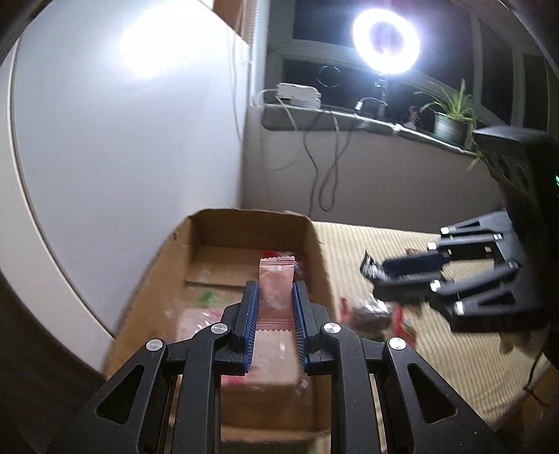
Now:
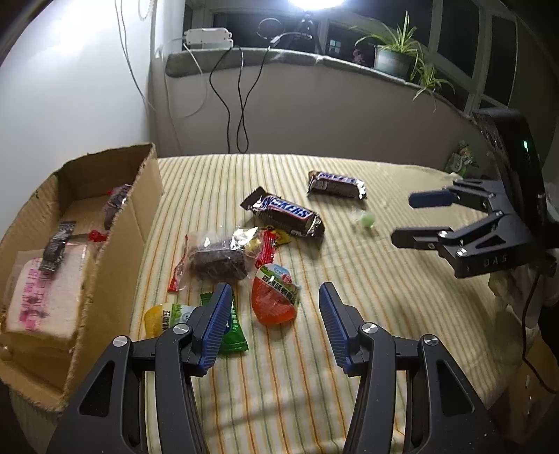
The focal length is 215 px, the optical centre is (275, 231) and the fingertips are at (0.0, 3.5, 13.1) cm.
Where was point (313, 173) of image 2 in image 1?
[411, 251]
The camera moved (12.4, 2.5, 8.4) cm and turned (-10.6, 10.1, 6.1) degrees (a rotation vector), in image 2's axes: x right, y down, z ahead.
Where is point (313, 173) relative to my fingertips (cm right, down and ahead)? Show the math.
Same point in image 1: (411, 251)
Lens distortion: too large to triangulate
Depth ≈ 25.6 cm
Right of the camera ≈ 4.8 cm
Down from the camera ≈ -7.2 cm
Offset = (right, down, depth) - fingertips = (4.8, -7.2, 25.6) - (0.0, 3.5, 13.1) = (4.8, -10.7, 12.5) cm
Between the fingers? no
